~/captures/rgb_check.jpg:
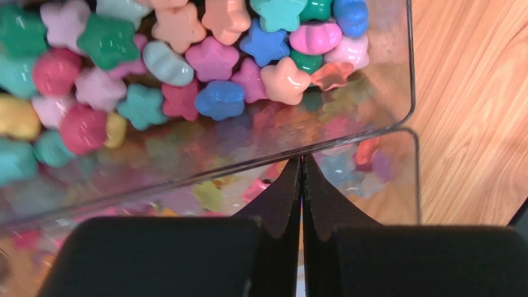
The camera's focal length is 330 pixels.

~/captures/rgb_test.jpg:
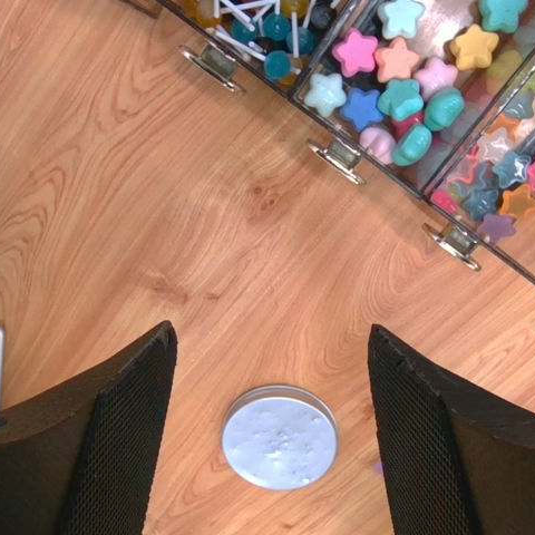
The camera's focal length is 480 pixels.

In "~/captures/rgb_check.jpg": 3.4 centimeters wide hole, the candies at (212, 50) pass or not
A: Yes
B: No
A
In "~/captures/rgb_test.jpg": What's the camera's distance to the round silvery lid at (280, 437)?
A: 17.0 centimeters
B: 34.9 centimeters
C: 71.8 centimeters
B
